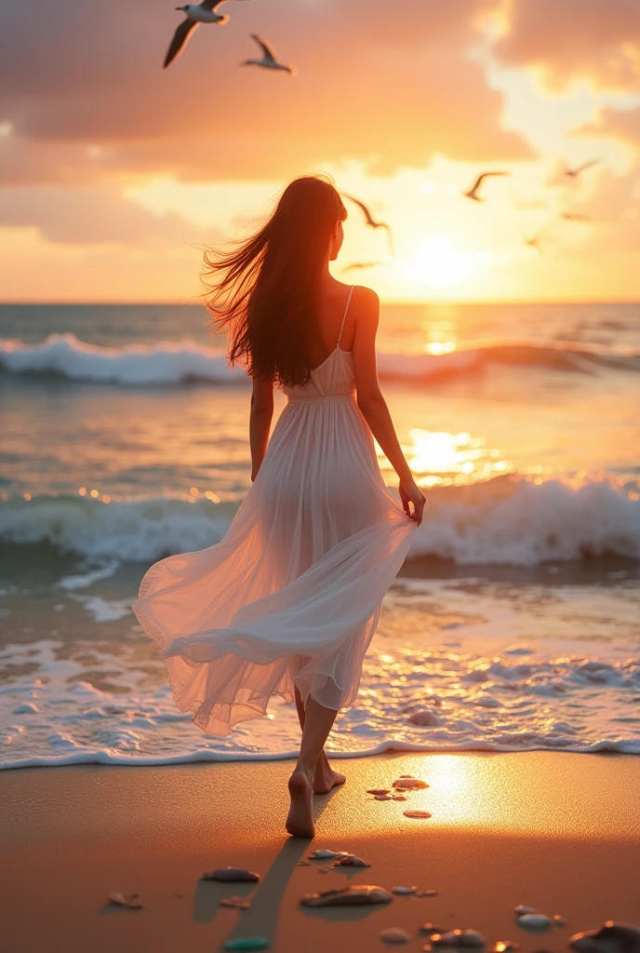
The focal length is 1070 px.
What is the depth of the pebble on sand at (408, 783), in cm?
383.6
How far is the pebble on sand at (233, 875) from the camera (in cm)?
298.6
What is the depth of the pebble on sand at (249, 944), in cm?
262.1
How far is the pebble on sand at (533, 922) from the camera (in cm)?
269.9
